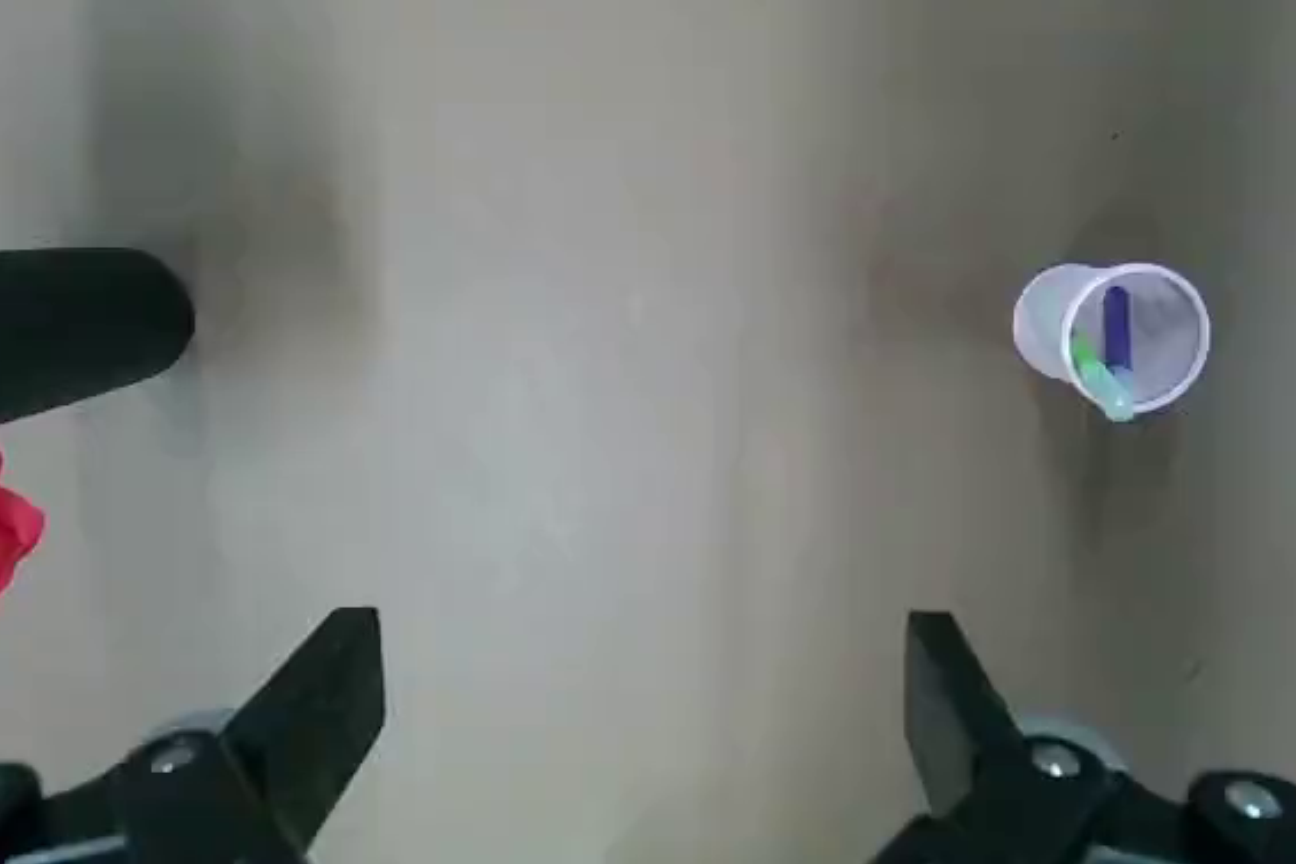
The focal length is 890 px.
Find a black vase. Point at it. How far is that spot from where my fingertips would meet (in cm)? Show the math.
Where the fingertips would meet: pixel (649, 624), depth ≈ 15.6 cm
Black vase: pixel (67, 324), depth ≈ 48.3 cm
Forward = object depth − fingertip depth = 48.3 − 15.6 = 32.7 cm
Right of the fingertips ≈ -33.6 cm
Down from the fingertips ≈ -5.7 cm
Straight-line distance = √(forward² + right² + down²) = √(32.7² + (-33.6)² + (-5.7)²) = 47.2 cm
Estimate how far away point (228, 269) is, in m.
0.620
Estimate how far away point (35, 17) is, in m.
0.598
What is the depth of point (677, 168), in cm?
61.3
